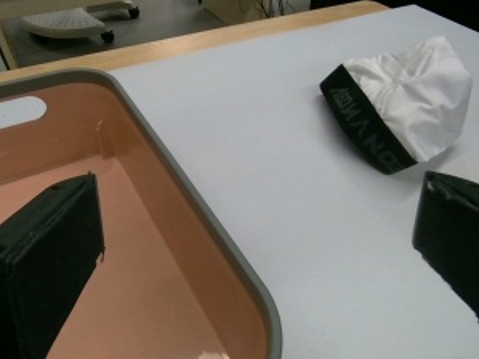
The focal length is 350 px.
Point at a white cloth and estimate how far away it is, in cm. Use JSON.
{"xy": [414, 82], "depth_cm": 31.2}
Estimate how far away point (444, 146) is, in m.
0.33
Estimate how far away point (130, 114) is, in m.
0.26
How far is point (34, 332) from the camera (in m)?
0.06
